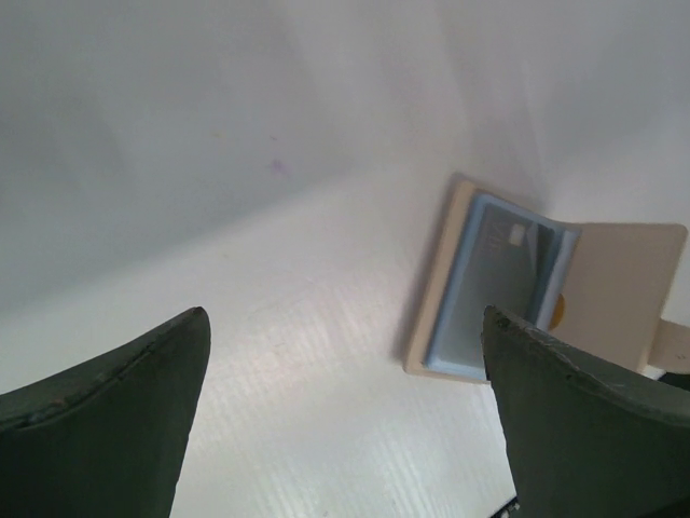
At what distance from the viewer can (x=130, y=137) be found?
17.4cm

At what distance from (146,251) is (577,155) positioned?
0.247 metres

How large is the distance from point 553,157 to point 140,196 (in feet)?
0.735

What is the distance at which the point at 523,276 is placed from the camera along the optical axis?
0.259 meters

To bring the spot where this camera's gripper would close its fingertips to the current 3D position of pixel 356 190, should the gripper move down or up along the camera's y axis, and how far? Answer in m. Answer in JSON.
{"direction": "up", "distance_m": 0.051}

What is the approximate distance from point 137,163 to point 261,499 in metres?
0.165

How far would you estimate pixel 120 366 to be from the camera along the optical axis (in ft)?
0.313

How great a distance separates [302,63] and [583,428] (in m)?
0.172

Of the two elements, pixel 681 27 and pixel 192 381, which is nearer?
pixel 192 381

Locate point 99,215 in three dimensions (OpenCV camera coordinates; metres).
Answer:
(-0.092, -0.016, 0.174)

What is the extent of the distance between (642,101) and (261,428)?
11.98 inches

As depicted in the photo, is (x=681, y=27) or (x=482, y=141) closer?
(x=482, y=141)

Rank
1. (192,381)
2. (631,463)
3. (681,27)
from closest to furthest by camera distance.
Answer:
(631,463), (192,381), (681,27)

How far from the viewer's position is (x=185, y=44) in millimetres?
177

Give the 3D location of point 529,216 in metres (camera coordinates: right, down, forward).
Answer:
(0.103, -0.024, 0.255)

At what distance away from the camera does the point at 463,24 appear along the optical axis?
22.8 cm

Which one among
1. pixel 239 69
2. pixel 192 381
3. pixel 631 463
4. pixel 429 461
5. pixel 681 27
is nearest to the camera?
pixel 631 463

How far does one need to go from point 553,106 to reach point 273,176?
0.562ft

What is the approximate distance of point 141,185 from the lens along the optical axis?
0.178m

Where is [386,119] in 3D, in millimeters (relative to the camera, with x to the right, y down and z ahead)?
(20, -66, 219)

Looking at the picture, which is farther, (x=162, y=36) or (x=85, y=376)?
(x=162, y=36)

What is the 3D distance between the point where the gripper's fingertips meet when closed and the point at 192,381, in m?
0.050

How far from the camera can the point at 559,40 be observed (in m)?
0.256

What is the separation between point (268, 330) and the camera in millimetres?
211

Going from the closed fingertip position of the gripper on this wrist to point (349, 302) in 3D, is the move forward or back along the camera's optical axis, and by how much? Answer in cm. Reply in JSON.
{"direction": "forward", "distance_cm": 7.8}

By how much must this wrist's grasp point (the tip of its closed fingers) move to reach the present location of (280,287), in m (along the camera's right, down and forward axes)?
(-0.029, -0.005, 0.061)

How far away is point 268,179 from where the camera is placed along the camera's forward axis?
0.654 feet
